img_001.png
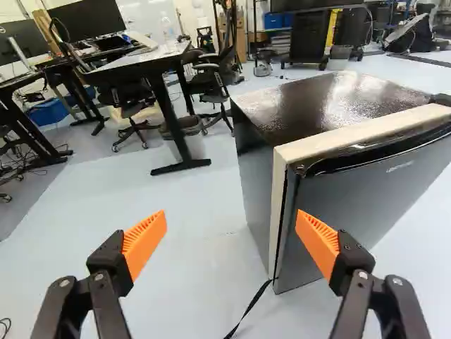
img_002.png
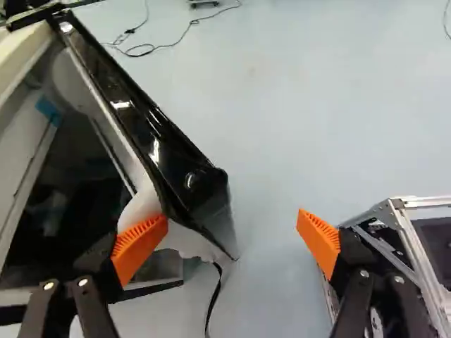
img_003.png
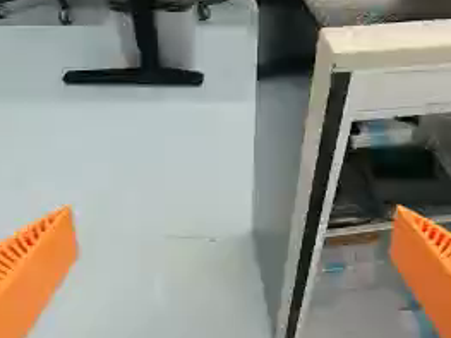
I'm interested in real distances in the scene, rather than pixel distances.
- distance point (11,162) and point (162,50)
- 26.4 inches
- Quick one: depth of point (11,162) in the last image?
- 53.8 inches
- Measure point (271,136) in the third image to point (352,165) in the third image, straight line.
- 6.4 inches
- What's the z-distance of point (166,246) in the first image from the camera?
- 40.9 inches
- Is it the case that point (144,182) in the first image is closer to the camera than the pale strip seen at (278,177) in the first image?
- nope
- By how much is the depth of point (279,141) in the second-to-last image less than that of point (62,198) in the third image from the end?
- 14.5 inches
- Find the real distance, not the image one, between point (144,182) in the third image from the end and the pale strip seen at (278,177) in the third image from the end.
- 57.0 inches
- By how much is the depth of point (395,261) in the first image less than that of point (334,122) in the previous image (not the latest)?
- 14.2 inches
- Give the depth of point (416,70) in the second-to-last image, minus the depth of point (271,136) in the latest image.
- 29.8 inches
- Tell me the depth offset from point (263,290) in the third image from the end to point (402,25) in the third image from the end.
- 104.9 inches
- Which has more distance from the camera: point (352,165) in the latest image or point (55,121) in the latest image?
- point (55,121) in the latest image
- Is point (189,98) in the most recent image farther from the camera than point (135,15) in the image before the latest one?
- nope
